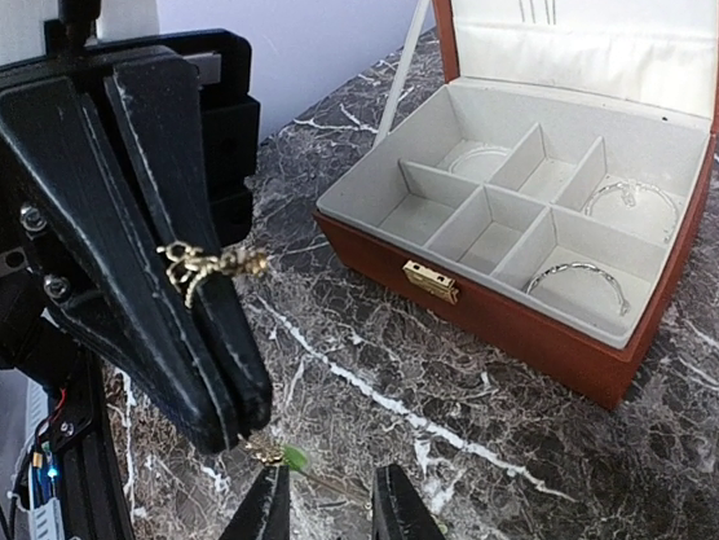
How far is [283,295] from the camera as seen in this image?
35.8 cm

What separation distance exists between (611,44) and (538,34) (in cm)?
5.9

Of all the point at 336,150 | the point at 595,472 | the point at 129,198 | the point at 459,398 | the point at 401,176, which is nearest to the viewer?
the point at 129,198

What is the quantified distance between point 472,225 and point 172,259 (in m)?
0.260

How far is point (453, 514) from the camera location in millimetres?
201

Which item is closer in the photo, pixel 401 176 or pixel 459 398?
pixel 459 398

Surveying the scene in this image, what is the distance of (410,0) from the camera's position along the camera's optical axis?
2.109ft

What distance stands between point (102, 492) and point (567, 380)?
345 mm

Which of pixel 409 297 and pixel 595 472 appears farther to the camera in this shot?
pixel 409 297

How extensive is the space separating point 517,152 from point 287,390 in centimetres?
23.9

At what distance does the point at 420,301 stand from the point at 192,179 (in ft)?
0.749

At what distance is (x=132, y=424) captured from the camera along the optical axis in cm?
32.4

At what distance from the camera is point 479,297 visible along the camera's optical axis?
224 mm

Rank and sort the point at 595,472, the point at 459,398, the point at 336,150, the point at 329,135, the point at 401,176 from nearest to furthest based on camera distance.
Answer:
the point at 595,472 → the point at 459,398 → the point at 401,176 → the point at 336,150 → the point at 329,135

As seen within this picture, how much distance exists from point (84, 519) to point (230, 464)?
0.499 ft

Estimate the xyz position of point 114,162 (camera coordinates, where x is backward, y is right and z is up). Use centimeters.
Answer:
(-6.9, -4.4, 1.9)

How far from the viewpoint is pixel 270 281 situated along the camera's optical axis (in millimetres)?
375

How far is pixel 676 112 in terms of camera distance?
23.5 centimetres

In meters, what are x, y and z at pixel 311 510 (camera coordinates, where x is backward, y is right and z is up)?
(-0.230, -0.026, -0.139)

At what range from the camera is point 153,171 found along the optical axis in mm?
72

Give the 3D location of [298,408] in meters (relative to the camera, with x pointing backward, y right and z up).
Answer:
(-0.281, -0.040, -0.091)

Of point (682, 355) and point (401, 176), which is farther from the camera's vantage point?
point (401, 176)

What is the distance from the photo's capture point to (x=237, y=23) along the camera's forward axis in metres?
0.526
